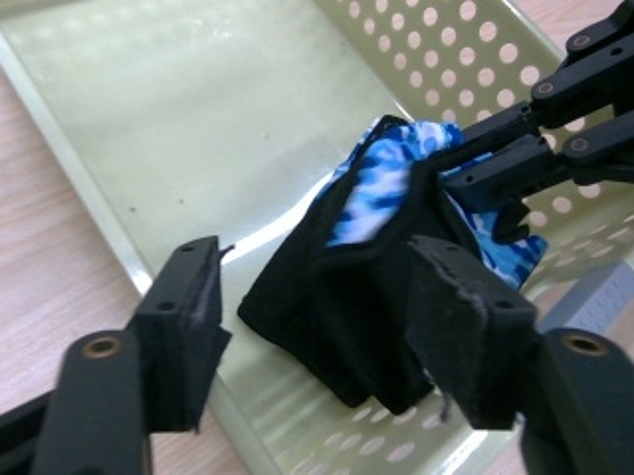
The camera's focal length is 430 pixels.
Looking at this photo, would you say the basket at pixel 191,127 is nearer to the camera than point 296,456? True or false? False
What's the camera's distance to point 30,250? The camera is separated from point 30,250 by 17.2 centimetres.
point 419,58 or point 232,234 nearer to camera Depth-wise, of point 419,58 and point 232,234, the nearer is point 232,234.
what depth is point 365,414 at The range from the camera to point 365,414 is 18.3 centimetres.
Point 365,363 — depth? The camera is separated from point 365,363 by 16.3 centimetres.
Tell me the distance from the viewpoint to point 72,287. The distance from the camera to point 72,287 is 17.2 centimetres.
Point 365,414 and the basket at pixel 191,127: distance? In the real scene, point 365,414 and the basket at pixel 191,127 are separated by 16.1 centimetres, point to point.
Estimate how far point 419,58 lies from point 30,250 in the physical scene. The vector from point 30,250 to point 419,58 has a length of 22.5 centimetres.
